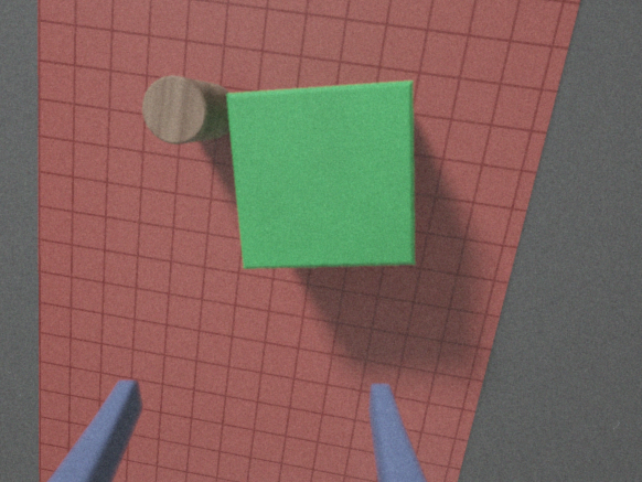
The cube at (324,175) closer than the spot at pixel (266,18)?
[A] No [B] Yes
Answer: [B] Yes
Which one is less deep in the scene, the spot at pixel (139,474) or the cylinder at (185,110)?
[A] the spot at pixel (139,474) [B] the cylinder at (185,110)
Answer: [B] the cylinder at (185,110)
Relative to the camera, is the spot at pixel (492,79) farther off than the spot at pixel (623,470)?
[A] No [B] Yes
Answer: [A] No
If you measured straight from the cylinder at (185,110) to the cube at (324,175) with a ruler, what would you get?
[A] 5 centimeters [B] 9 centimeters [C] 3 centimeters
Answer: [A] 5 centimeters
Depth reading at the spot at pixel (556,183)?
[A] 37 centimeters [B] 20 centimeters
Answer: [B] 20 centimeters
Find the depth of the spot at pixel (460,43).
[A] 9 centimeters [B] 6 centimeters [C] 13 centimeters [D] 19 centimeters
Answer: [D] 19 centimeters
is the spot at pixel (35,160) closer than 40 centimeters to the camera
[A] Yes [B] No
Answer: [A] Yes
